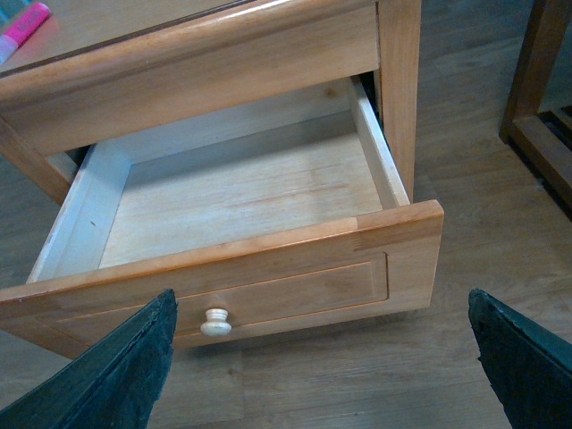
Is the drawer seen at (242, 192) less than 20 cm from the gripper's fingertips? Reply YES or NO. NO.
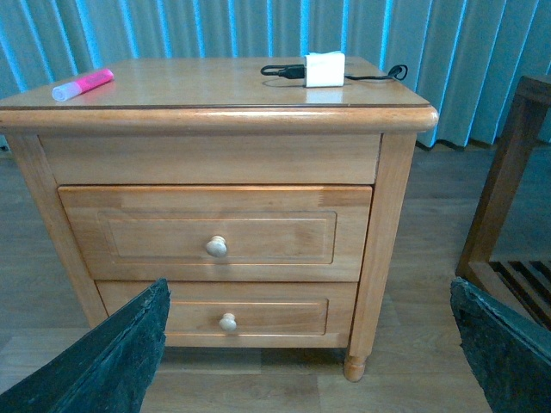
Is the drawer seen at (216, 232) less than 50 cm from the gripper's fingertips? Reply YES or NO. YES.
